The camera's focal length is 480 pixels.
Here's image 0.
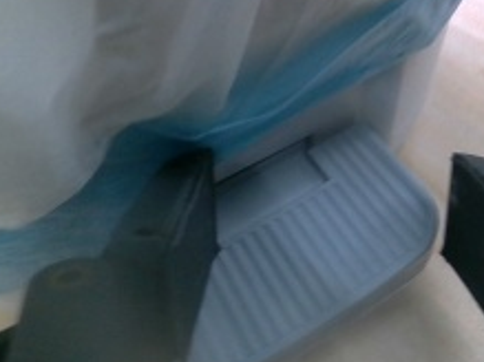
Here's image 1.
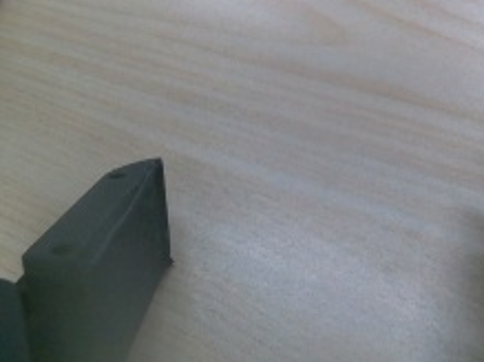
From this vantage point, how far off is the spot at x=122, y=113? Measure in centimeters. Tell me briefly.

Its depth is about 13.3 centimeters.

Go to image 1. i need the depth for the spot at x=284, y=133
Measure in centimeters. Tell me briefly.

The depth is 12.6 centimeters.

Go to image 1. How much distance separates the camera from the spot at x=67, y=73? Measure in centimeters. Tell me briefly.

I'd say 14.1 centimeters.

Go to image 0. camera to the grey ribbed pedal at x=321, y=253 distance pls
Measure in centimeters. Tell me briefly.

Its depth is about 9.9 centimeters.

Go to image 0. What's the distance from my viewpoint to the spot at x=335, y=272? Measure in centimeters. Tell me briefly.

I'd estimate 9.5 centimeters.

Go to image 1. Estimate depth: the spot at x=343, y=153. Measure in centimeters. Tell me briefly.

The camera is 12.2 centimeters from the spot at x=343, y=153.

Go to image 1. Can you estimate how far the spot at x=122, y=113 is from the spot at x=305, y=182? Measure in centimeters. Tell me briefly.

About 5.3 centimeters.

